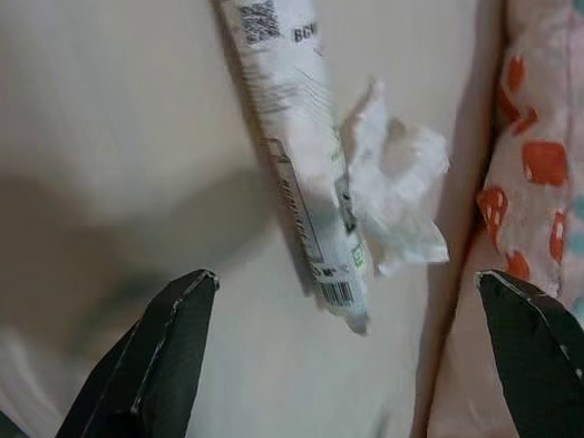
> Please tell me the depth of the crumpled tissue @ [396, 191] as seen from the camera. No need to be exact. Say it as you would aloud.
one hundred eighty millimetres
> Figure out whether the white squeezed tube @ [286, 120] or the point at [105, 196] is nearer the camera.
the point at [105, 196]
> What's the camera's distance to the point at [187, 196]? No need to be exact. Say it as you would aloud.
one hundred twenty millimetres
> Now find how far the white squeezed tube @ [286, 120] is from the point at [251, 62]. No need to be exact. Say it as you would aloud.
eighteen millimetres
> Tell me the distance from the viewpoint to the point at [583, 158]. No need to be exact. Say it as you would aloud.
two hundred forty-nine millimetres
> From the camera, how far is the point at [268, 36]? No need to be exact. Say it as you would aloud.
one hundred thirteen millimetres
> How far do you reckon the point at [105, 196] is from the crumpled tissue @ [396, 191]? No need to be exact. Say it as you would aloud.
one hundred thirteen millimetres
